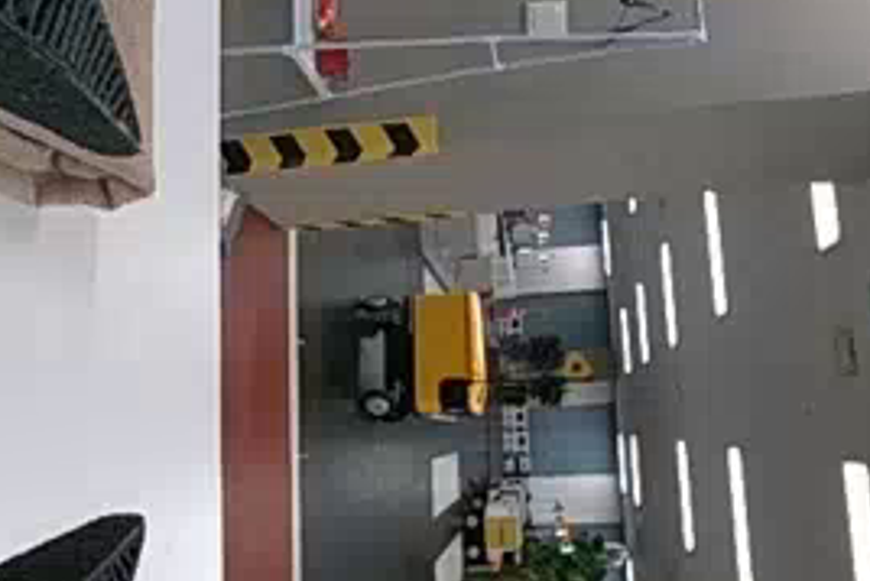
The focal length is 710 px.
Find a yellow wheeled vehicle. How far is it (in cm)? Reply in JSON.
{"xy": [423, 358], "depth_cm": 424.8}
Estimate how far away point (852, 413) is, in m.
3.788
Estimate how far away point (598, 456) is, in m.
10.190
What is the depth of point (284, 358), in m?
3.133
